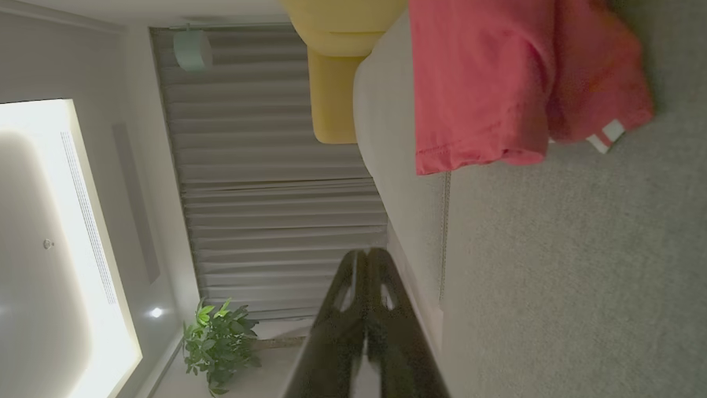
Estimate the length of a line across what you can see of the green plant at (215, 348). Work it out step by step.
Actual size ~ 58.9 cm
Opposite edges: (185, 351), (253, 346)
Size in pixels = sqrt((253 - 185)**2 + (351 - 346)**2) = 68 px
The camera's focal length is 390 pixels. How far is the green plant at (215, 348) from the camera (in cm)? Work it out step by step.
Depth = focal length * actual size / size in pixels = 390 * 58.9 / 68 = 337.8 cm
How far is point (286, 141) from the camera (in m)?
3.68
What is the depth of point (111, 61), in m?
3.22
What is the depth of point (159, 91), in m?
3.45
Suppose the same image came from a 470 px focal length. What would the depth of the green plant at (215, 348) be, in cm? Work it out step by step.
Depth = focal length * actual size / size in pixels = 470 * 58.9 / 68 = 407.1 cm
